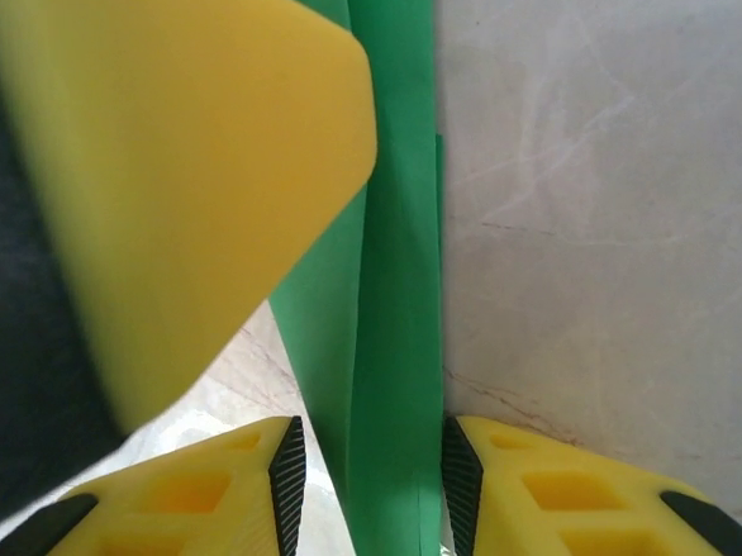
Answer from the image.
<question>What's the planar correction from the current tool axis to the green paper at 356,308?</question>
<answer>left by 3 mm, up by 25 mm</answer>
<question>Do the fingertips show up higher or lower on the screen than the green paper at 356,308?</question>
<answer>lower</answer>
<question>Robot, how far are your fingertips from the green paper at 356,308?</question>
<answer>26 mm</answer>
